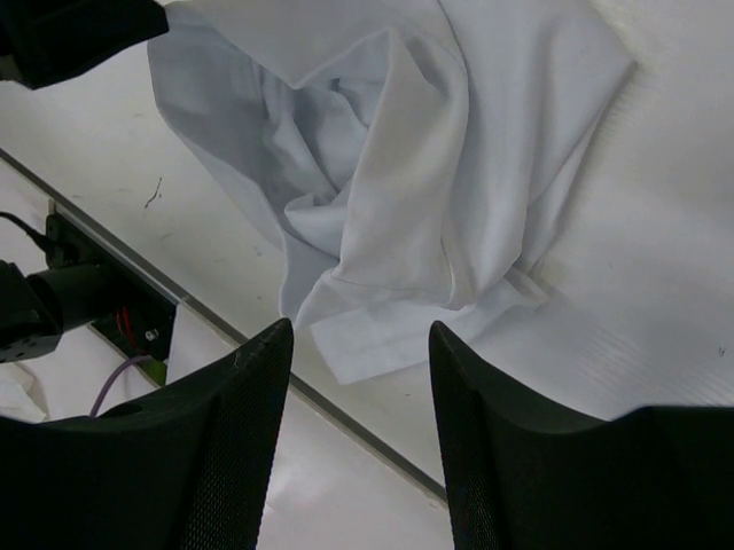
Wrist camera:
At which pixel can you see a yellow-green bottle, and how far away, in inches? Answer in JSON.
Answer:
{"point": null, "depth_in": null}
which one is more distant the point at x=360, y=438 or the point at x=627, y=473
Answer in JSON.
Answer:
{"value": "point at x=360, y=438"}
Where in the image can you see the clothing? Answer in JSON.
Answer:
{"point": [390, 172]}
